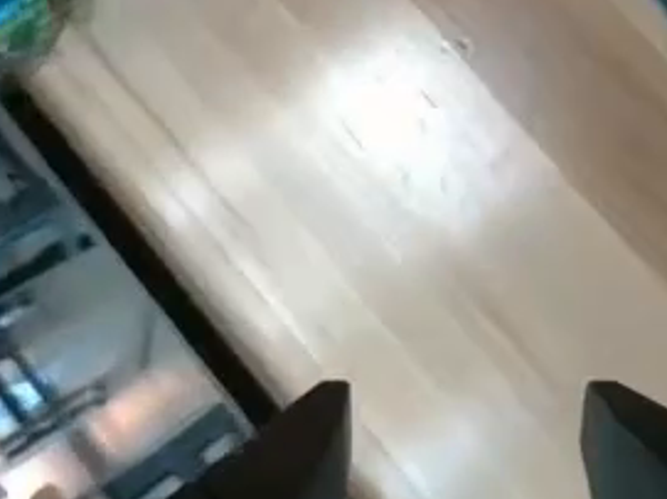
What distance separates the point at (358, 495) from the camera? 44.1cm
Find the depth of the point at (259, 202). 33.7cm
Work out how far the point at (178, 269) is from the camera's viewpoint. 47.8cm
